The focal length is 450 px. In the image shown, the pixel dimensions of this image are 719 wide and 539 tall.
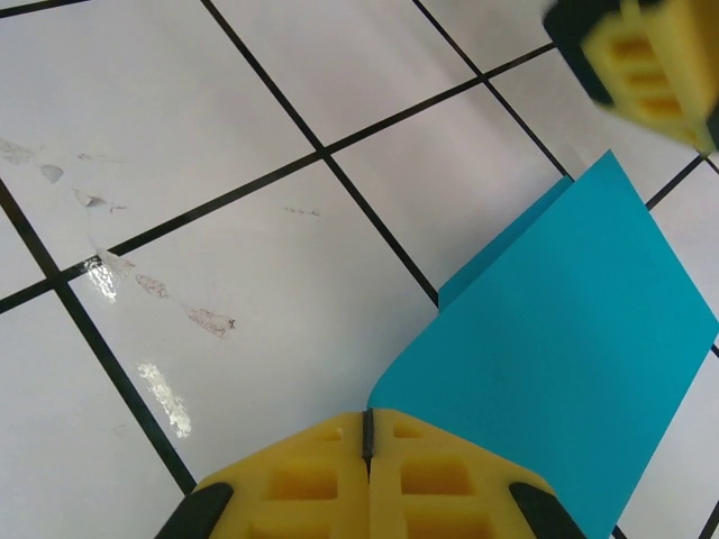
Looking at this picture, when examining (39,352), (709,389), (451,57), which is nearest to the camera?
(39,352)

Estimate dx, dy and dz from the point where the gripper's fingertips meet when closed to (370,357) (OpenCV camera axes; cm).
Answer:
(0.2, -0.6, 5.6)

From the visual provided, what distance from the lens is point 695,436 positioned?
0.18m

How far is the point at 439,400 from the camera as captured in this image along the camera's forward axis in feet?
0.43

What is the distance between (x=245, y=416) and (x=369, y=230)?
7.8cm

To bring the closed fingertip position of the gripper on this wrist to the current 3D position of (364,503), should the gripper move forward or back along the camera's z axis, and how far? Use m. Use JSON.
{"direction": "back", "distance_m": 0.034}

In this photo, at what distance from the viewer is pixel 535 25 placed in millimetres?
249

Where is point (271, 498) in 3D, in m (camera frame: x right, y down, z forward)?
(-0.013, 0.033, 0.065)

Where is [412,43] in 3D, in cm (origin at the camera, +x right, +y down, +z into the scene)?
(2.6, -11.1, 21.3)

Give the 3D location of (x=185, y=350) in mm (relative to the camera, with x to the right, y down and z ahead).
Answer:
(-52, 23, 133)

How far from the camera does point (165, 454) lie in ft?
0.40

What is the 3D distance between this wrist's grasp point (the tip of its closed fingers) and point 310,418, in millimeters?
48

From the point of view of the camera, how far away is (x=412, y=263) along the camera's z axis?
0.17 m

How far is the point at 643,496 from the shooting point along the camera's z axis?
0.524 feet

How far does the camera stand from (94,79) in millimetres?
157

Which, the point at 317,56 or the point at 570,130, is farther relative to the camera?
the point at 570,130

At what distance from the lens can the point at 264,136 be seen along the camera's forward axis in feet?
0.55

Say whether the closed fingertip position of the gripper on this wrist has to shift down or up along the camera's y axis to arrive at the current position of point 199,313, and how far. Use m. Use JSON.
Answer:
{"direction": "up", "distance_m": 0.022}

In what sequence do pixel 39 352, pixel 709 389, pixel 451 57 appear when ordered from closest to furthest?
1. pixel 39 352
2. pixel 709 389
3. pixel 451 57

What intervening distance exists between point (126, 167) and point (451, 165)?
0.13 metres

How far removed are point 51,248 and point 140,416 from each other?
0.190 ft

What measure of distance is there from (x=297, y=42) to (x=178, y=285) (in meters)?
0.12

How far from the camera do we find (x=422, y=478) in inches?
2.74

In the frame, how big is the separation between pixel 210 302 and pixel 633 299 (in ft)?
0.52

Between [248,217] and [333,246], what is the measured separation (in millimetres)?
31

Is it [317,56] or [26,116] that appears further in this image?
[317,56]

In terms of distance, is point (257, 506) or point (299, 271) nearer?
point (257, 506)
